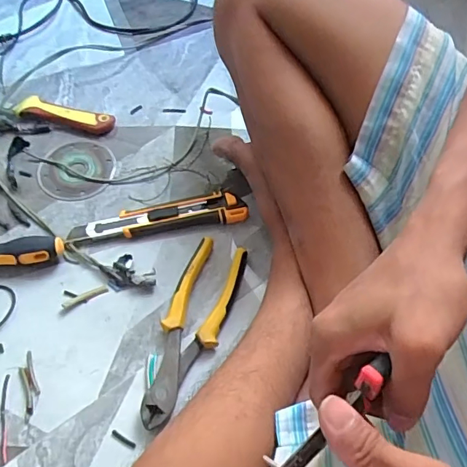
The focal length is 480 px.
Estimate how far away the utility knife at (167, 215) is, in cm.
54.8
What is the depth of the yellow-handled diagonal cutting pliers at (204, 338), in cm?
47.7
